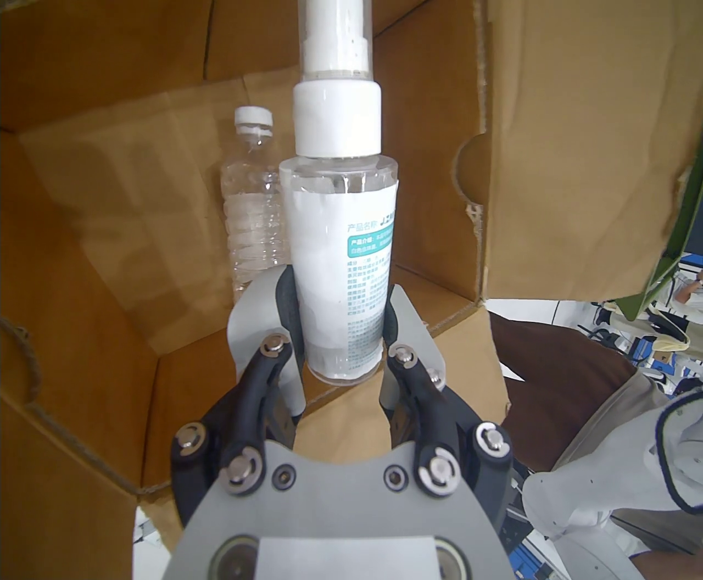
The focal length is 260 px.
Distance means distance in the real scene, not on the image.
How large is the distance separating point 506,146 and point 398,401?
189 millimetres

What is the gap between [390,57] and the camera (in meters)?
0.21

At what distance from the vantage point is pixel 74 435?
121 millimetres

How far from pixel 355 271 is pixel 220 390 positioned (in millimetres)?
181

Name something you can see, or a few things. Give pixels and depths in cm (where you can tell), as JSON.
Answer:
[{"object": "clear water bottle", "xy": [252, 209]}, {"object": "spray bottle", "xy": [340, 231], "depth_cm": 8.2}]

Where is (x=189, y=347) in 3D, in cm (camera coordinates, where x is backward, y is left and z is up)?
(-27.3, 16.1, -5.9)

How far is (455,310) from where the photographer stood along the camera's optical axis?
23.5cm

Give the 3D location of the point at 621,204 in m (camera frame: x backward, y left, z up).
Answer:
(-0.165, -0.193, 0.060)

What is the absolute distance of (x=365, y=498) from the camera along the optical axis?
53mm

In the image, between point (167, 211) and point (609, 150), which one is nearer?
point (609, 150)

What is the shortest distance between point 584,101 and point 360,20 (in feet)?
0.56

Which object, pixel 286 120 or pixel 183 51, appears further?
pixel 286 120

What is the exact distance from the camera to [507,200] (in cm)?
19.2

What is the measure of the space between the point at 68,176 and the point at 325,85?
0.24 m

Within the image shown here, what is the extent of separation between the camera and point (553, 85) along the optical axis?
0.483 ft

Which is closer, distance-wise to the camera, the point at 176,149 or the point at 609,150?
the point at 609,150

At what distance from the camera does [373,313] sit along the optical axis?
10.4cm

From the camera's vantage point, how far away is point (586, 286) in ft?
0.67
